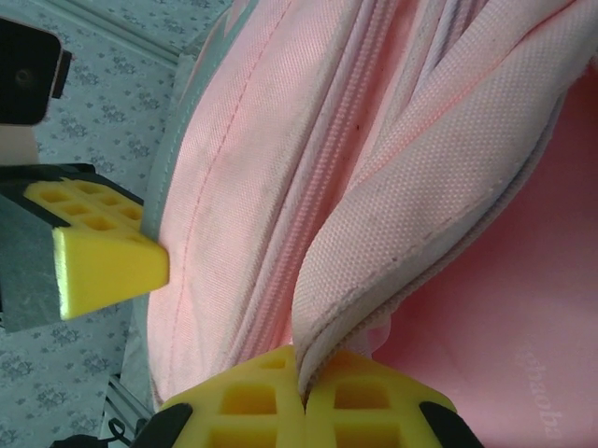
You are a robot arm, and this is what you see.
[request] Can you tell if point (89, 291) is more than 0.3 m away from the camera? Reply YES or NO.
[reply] NO
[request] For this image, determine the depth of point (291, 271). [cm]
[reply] 9.5
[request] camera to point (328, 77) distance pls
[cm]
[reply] 8.5
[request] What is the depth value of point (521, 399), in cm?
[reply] 18.4
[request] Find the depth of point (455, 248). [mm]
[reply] 69
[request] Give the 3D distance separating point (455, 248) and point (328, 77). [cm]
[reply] 4.8
